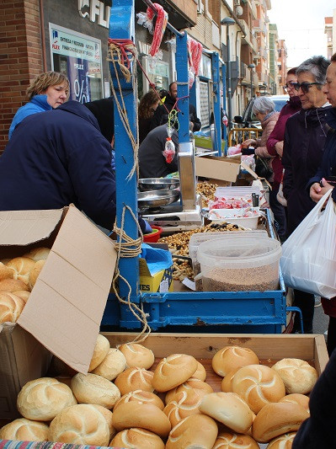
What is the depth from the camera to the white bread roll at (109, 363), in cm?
224.6
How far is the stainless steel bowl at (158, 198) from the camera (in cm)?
465.6
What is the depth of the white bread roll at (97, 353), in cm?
222.3
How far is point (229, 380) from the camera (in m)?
2.185
